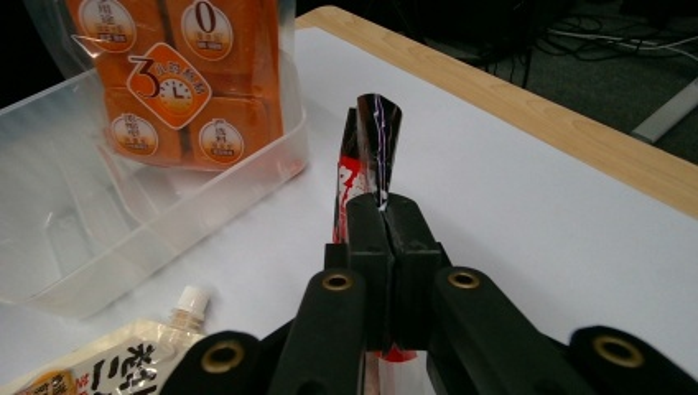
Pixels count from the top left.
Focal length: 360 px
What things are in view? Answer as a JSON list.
["gripper", "packet held in the gripper", "clear plastic bin", "orange package", "pouch with a white cap", "white table with a wood-coloured edge", "cables"]
From this vantage point, how far off is the pinched packet located at 371,157, in mm? A rough figure will do.
The camera is 116mm from the pinched packet located at 371,157.
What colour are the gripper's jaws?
Black
What's the distance from my viewpoint to the surface at 644,116, in mm? A rough figure will do.
Approximately 1229mm.
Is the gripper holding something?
Yes, it is holding a packet between its jaws.
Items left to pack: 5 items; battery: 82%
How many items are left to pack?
5 items
